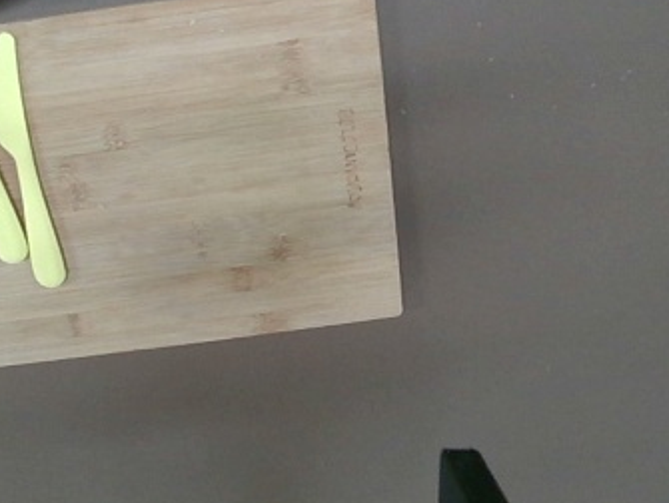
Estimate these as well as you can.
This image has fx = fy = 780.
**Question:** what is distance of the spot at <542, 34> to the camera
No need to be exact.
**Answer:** 20 in

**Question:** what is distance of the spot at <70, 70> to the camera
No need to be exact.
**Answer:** 19 in

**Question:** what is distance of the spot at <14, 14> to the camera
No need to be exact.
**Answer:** 18 in

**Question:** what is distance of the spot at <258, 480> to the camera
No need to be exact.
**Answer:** 24 in

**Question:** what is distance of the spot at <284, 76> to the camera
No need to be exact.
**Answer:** 19 in

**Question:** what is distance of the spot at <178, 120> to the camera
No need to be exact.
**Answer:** 19 in

